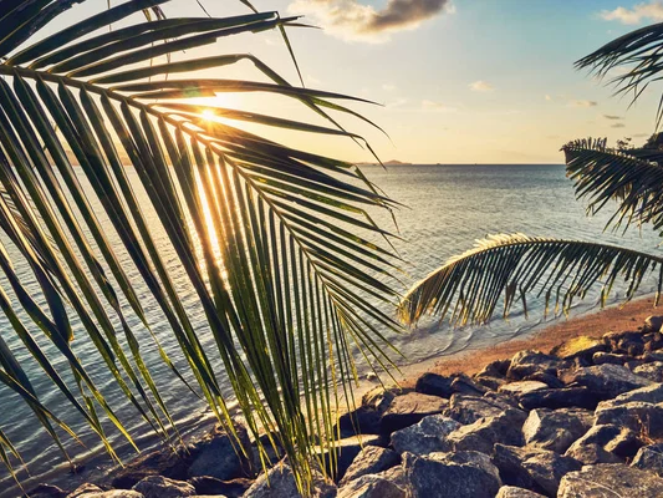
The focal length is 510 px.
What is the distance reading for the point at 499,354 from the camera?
16039 mm

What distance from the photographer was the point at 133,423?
37.2ft

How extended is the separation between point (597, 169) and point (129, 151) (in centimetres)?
640

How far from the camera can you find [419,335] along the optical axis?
57.8ft

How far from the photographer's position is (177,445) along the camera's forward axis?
33.3 feet

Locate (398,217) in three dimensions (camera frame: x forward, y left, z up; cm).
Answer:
(5026, -659, 313)

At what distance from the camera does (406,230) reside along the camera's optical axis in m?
39.3

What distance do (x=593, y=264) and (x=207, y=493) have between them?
583cm

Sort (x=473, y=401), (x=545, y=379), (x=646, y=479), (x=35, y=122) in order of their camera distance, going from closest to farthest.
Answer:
(x=35, y=122)
(x=646, y=479)
(x=473, y=401)
(x=545, y=379)

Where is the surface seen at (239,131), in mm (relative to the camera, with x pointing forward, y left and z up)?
(900, 163, 208)

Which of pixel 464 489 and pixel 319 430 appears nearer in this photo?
pixel 319 430

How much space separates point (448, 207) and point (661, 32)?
5946 centimetres

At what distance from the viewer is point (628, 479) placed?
461cm

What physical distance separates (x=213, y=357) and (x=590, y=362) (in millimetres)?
10008

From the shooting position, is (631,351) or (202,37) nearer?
(202,37)

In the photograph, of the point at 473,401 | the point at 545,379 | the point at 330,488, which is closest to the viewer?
the point at 330,488

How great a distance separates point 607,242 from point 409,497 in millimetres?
33256

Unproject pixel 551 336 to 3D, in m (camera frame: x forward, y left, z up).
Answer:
(17.74, -7.60, -3.03)

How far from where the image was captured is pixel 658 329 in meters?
14.4

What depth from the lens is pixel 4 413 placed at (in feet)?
36.6

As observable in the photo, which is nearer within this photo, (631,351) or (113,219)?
(113,219)

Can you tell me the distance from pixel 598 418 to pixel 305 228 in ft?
23.1

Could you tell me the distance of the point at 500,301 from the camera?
2176 centimetres
